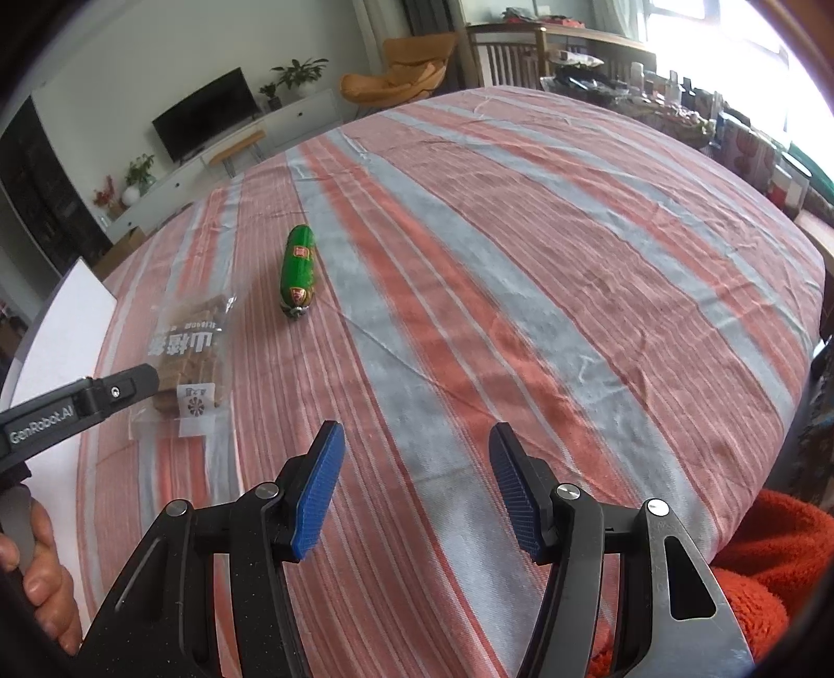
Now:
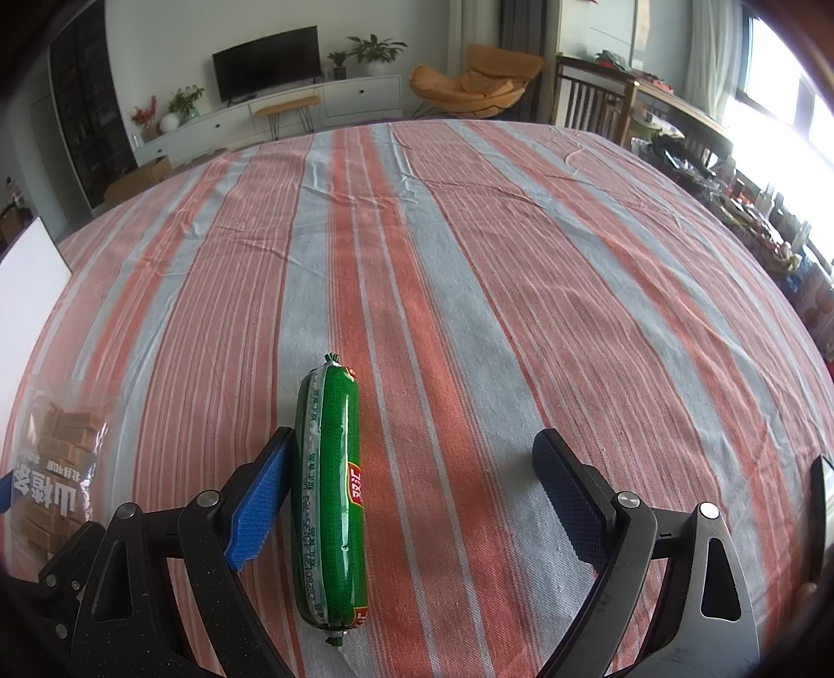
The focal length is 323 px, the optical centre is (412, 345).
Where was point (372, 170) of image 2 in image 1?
[338, 157]
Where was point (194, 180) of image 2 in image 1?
[201, 208]
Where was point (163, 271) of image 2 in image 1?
[213, 252]
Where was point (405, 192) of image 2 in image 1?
[364, 160]
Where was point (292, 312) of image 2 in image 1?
[317, 229]
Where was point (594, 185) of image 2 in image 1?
[495, 119]
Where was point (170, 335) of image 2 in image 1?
[238, 270]
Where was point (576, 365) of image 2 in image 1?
[483, 199]
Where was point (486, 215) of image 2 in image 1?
[418, 156]
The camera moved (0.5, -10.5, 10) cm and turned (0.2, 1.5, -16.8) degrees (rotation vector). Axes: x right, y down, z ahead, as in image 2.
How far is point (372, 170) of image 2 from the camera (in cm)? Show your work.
Match in image 1: (338, 157)
Lens distortion: too large to triangulate
Depth by eye ≈ 26.9 cm
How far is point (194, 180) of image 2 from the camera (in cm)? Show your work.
Match in image 1: (201, 208)
Lens distortion: too large to triangulate
Depth by eye ≈ 31.8 cm
